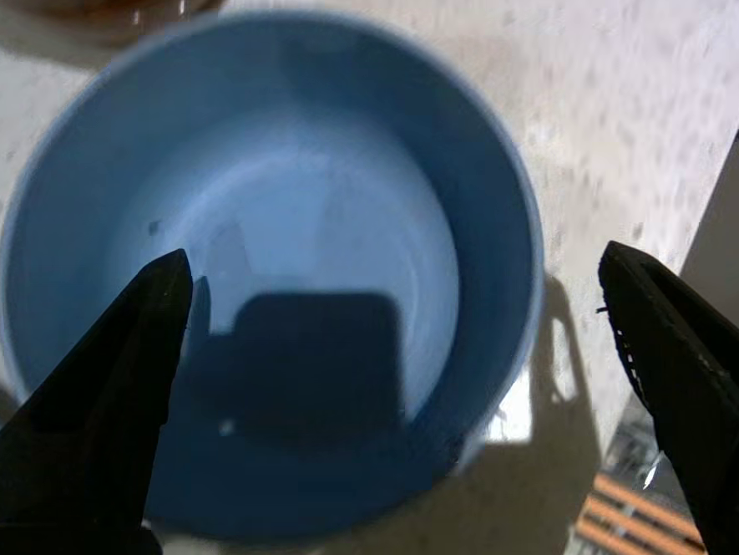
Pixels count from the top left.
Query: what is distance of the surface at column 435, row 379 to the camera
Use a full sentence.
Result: The surface at column 435, row 379 is at a depth of 16.0 centimeters.
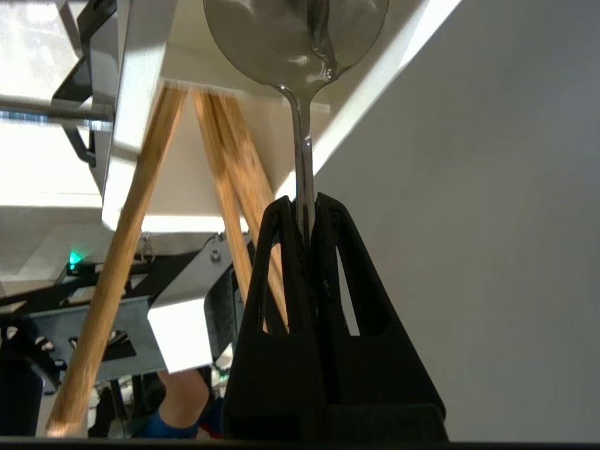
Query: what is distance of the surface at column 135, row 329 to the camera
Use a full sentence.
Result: The surface at column 135, row 329 is at a depth of 39.3 centimeters.
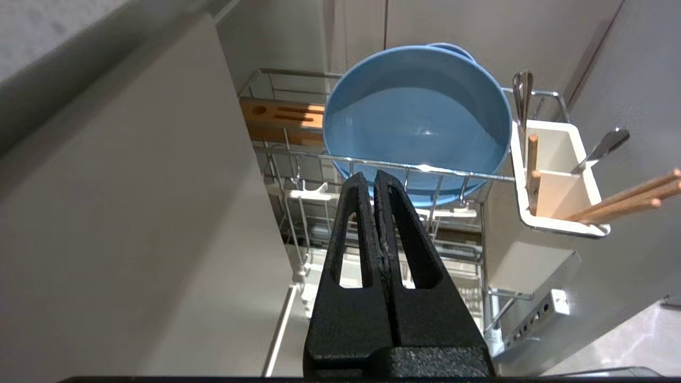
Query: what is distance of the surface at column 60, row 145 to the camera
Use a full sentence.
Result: The surface at column 60, row 145 is at a depth of 12.6 centimeters.
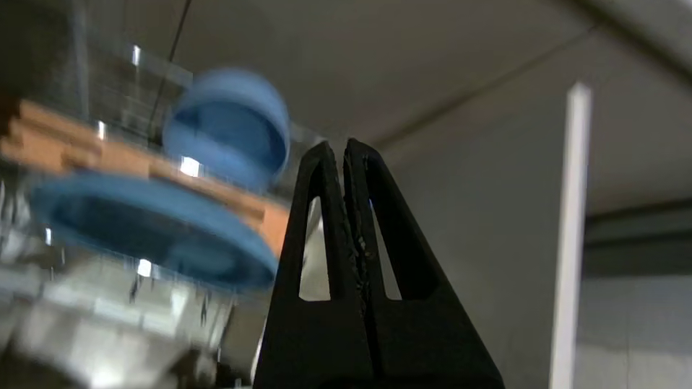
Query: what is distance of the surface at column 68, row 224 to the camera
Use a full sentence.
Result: The surface at column 68, row 224 is at a depth of 37.2 centimeters.
